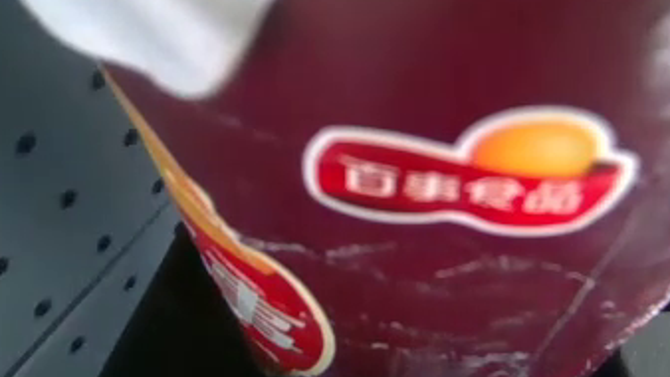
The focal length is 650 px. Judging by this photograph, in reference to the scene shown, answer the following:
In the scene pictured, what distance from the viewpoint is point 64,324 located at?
0.20m

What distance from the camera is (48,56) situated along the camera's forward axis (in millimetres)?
153

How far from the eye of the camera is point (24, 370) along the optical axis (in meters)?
0.20

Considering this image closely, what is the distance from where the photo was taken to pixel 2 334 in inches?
7.20

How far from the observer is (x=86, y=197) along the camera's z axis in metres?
0.19

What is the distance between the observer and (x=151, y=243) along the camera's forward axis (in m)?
0.22

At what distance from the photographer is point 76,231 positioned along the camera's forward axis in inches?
7.41

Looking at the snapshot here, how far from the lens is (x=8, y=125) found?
0.500 ft
